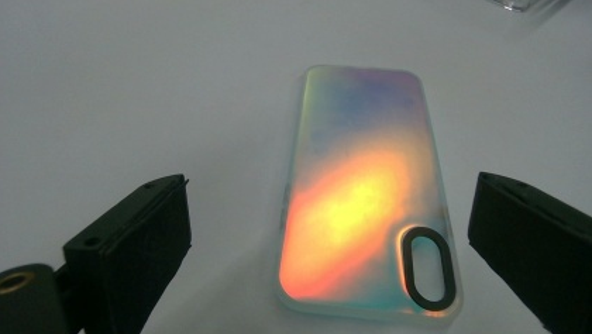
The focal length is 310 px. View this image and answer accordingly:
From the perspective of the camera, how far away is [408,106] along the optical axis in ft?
0.620

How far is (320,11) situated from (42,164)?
0.221 metres

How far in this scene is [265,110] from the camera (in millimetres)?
185

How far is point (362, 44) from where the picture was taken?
22.8 cm

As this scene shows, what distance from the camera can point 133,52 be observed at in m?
0.215

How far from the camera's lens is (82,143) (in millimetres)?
167

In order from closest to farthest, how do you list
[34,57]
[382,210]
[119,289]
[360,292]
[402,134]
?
[119,289], [360,292], [382,210], [402,134], [34,57]

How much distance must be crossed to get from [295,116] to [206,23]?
4.87 inches

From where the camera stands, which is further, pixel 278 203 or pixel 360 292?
pixel 278 203

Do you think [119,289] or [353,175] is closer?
[119,289]

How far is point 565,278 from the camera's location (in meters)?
0.064

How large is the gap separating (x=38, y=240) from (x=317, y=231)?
0.408 ft

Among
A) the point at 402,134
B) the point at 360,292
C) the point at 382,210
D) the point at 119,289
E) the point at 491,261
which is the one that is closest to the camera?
the point at 119,289

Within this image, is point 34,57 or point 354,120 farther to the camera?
point 34,57

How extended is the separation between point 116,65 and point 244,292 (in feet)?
0.583

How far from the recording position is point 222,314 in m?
0.119

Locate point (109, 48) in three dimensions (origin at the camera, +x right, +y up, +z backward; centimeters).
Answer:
(-13.4, 8.5, -21.7)

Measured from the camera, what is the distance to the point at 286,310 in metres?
0.121

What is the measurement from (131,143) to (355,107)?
131mm

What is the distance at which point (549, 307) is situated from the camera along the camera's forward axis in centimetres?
6.9

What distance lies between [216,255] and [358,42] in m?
0.183

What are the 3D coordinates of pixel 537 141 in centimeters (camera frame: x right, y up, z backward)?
(14.1, 1.5, -17.7)

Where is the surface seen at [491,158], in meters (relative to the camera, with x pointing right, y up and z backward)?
(0.108, 0.005, -0.169)
